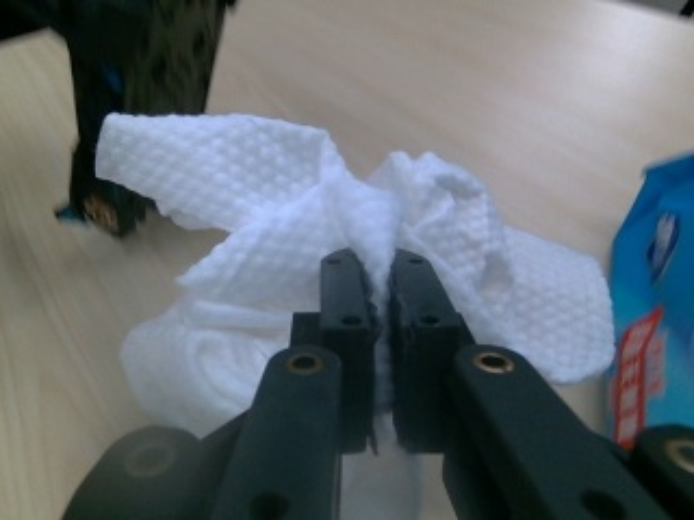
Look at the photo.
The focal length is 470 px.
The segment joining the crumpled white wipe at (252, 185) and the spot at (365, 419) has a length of 0.07 m.
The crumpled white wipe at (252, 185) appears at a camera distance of 0.12 m.
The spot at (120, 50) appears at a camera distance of 0.15 m.
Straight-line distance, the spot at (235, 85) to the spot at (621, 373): 0.31 m.
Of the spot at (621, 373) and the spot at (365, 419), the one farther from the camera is the spot at (621, 373).
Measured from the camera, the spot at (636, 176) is 0.27 m away.
